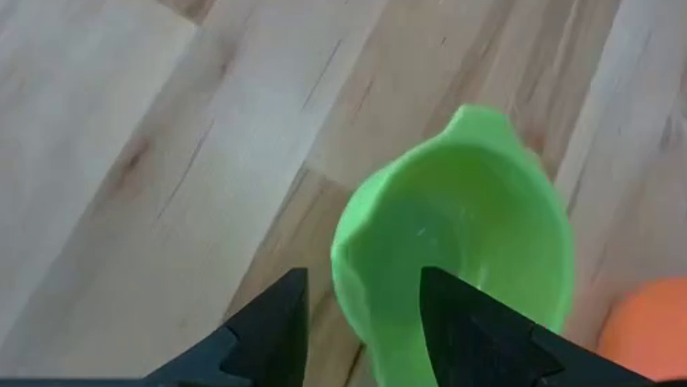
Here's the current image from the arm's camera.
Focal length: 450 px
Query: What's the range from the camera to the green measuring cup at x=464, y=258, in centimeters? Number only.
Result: 14.5
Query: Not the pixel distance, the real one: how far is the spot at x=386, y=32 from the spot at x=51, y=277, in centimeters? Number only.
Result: 11.9
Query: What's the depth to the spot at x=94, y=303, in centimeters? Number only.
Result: 10.8
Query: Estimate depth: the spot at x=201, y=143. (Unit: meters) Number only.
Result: 0.122
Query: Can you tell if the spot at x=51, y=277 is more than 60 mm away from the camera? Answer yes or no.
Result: yes
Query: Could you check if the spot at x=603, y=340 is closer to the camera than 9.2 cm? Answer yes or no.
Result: no
